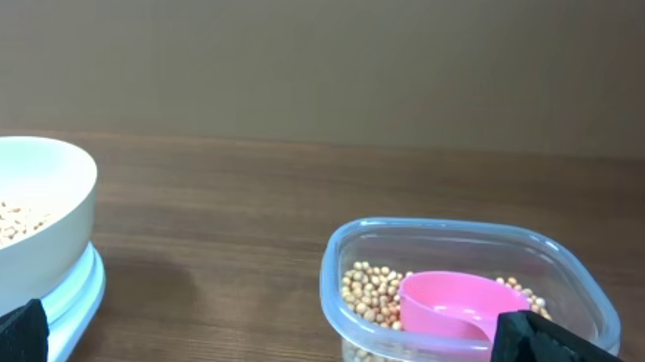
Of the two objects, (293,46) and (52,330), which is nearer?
(52,330)

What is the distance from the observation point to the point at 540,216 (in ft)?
1.659

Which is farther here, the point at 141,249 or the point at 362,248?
the point at 141,249

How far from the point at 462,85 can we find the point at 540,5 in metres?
0.120

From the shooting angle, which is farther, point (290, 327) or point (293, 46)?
point (293, 46)

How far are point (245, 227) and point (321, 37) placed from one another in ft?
0.848

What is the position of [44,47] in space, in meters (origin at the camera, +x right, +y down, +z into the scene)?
(-0.361, -0.173, 0.576)

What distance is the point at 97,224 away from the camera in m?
0.442

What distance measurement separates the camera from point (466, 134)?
0.629 metres

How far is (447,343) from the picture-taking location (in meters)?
0.248

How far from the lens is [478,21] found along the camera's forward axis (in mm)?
561

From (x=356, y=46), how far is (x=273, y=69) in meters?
0.107

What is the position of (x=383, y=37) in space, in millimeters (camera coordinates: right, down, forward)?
(72, -172, 570)

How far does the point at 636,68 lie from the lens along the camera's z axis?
1.924ft

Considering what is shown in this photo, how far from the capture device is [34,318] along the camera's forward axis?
8.6 centimetres

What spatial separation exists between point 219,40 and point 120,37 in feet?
0.415

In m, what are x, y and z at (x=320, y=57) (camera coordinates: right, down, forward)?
(-0.004, -0.152, 0.582)

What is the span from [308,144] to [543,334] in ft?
1.801

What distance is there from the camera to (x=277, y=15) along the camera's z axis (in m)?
0.558

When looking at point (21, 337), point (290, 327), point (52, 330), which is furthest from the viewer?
point (290, 327)

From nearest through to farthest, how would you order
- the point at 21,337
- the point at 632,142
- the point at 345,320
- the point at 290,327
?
1. the point at 21,337
2. the point at 345,320
3. the point at 290,327
4. the point at 632,142

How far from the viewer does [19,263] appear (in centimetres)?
25.5

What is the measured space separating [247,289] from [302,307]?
0.157 ft
